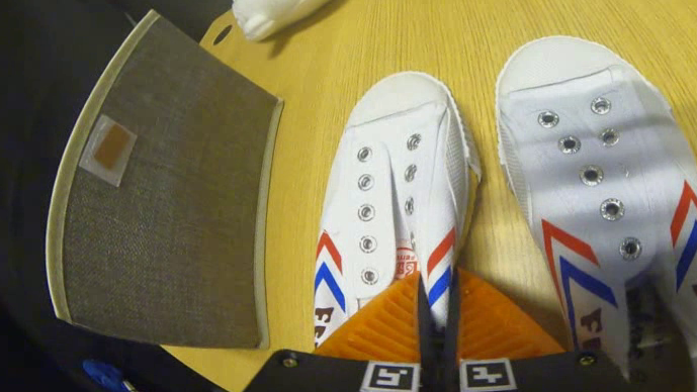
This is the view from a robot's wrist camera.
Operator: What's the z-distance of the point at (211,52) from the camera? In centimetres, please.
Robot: 61.7 centimetres
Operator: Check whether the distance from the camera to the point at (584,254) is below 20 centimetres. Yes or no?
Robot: yes
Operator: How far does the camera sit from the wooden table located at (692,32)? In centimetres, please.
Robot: 10.0 centimetres
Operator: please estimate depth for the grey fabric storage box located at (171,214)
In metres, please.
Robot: 0.213 metres
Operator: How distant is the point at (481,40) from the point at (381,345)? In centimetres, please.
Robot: 23.6 centimetres
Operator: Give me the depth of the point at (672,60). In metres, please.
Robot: 0.113 metres
